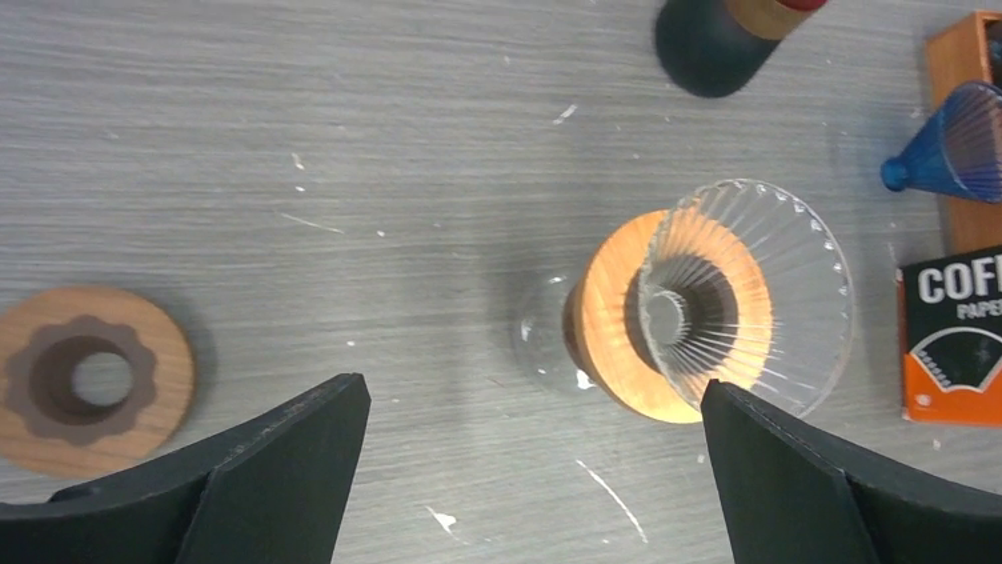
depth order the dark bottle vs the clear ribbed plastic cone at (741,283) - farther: dark bottle
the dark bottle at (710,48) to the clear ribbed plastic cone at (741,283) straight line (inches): 9
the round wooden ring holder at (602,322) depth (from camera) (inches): 10
